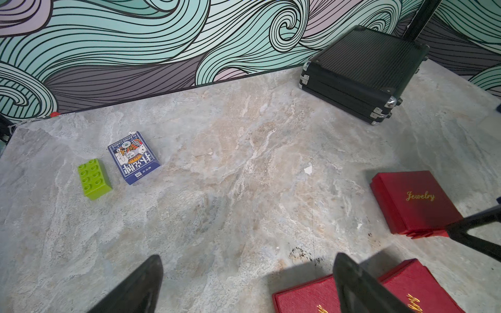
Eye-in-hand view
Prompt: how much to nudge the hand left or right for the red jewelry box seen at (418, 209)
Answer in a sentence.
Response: The lateral shift required before the jaws line up with the red jewelry box seen at (418, 209) is 0.252 m right.

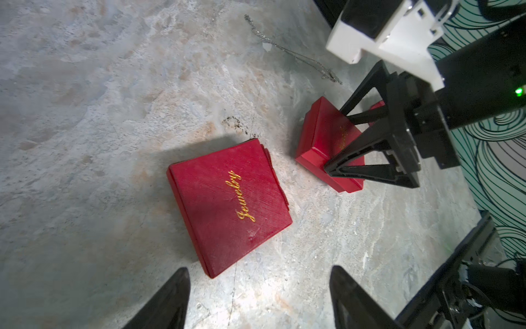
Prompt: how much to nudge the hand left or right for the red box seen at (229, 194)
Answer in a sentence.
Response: The lateral shift required before the jaws line up with the red box seen at (229, 194) is 0.025 m left.

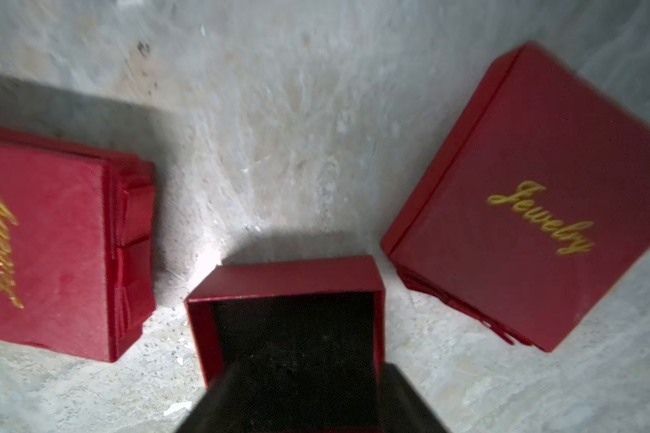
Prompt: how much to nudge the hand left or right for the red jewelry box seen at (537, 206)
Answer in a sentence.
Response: The lateral shift required before the jaws line up with the red jewelry box seen at (537, 206) is 0.089 m right.

